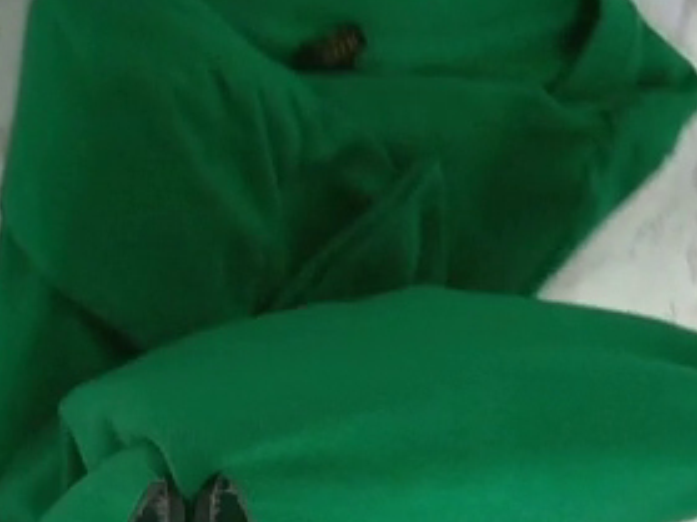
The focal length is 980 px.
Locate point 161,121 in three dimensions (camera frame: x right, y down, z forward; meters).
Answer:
(-0.047, -0.035, 0.245)

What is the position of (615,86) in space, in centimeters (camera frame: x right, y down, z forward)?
(8.0, -5.3, 32.3)

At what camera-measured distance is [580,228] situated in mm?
329

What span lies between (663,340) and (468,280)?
9.5 cm

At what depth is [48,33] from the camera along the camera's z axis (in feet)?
0.75

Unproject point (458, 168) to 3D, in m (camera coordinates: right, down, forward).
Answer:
(0.032, -0.027, 0.306)

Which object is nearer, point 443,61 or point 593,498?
point 593,498

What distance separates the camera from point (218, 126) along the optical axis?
0.833 ft

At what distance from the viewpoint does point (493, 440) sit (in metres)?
0.19

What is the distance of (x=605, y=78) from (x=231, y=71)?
127 mm

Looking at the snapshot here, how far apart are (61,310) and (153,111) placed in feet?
0.19

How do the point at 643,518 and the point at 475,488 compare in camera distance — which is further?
the point at 643,518

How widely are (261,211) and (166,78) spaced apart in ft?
0.15

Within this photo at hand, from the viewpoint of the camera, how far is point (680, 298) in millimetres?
408

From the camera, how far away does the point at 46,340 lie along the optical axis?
0.838ft

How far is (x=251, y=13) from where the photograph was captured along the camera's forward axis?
0.26m

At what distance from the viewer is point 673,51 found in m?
0.34

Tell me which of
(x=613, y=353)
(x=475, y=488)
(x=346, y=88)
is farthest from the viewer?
(x=346, y=88)

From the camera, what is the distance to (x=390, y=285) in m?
0.30

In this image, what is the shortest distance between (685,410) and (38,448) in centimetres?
16.2

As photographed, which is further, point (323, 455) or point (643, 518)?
point (643, 518)

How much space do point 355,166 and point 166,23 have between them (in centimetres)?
7.3

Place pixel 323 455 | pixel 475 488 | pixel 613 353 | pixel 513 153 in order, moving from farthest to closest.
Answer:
1. pixel 513 153
2. pixel 613 353
3. pixel 475 488
4. pixel 323 455
